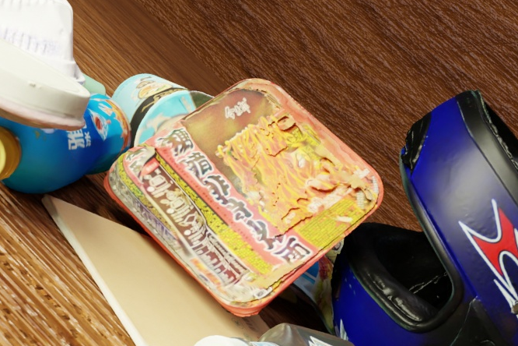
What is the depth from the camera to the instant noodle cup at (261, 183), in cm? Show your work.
Opposite edges: (175, 118), (316, 263)
Real size parallel to the image plane: about 16.5 cm
Size in pixels = sqrt((316 - 175)^2 + (263 - 118)^2) = 202 px
Focal length: about 710 px
Depth = focal length * real size / size in pixels = 710 * 16.5 / 202 = 58.0 cm
